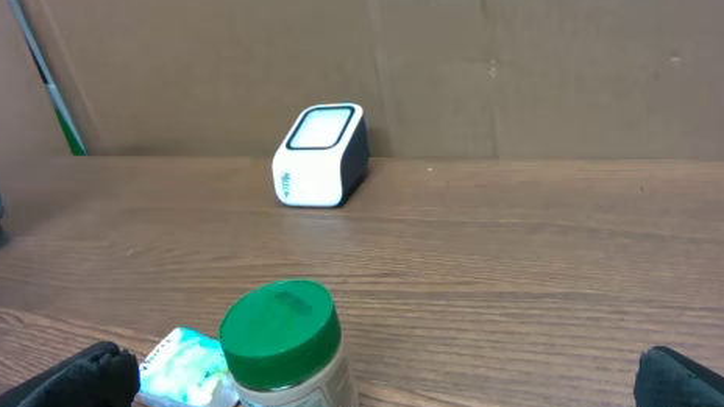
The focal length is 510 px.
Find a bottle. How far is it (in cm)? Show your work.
Pixel: (280, 329)
Endpoints: (236, 388), (344, 352)
Span in pixels = √((344 − 236)² + (388 − 352)²) = 114 px
Physical span ≈ 6.0 cm
Depth = focal length × physical span / span in pixels = 510 × 6.0 / 114 = 26.8 cm
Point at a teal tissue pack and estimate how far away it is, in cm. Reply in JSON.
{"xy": [186, 381], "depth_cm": 32.5}
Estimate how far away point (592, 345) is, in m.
0.338
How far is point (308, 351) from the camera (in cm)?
26.3
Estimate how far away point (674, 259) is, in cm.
40.6
